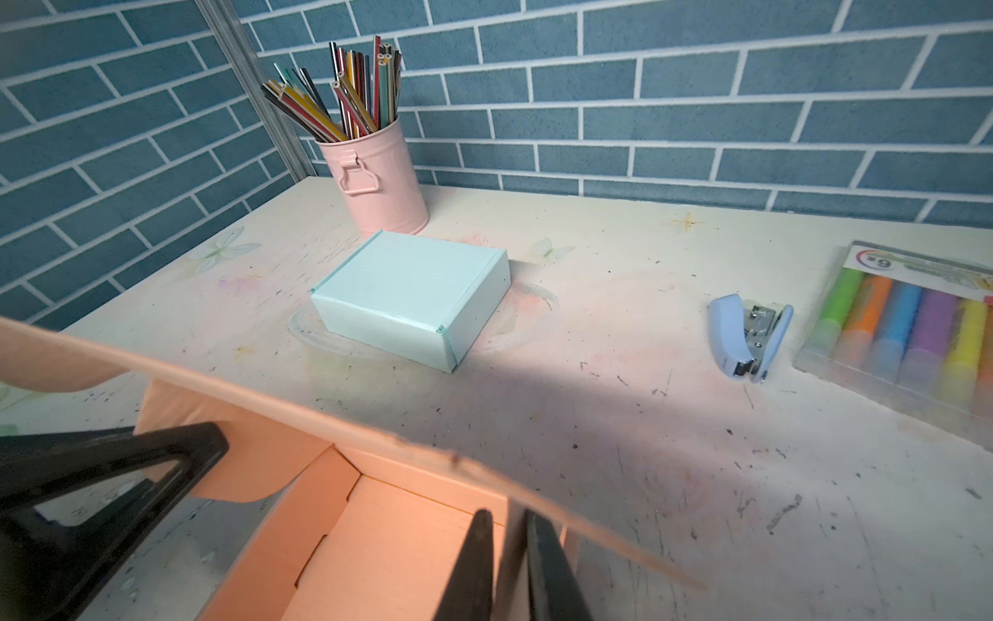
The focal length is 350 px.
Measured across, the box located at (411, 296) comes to 11.2 centimetres.
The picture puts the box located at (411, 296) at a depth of 29.2 centimetres.
